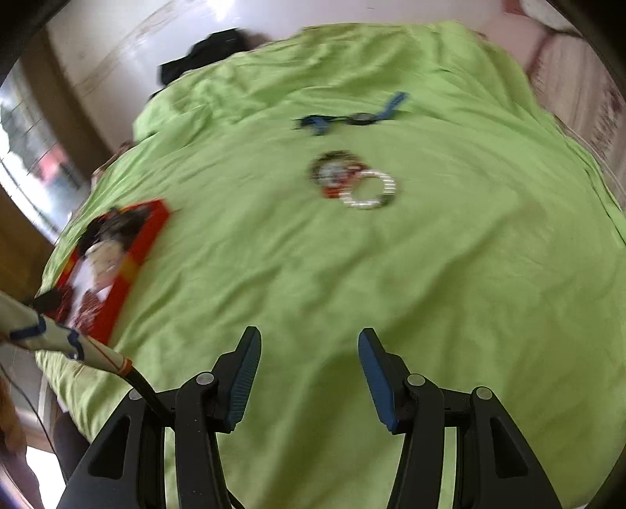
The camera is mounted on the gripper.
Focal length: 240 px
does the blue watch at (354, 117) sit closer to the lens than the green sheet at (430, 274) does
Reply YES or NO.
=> NO
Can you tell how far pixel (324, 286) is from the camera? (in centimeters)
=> 20.1cm
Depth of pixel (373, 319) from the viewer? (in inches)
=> 6.5in
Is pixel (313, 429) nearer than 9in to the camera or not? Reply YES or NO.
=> YES
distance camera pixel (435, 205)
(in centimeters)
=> 22.1cm
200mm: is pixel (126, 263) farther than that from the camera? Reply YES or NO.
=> YES
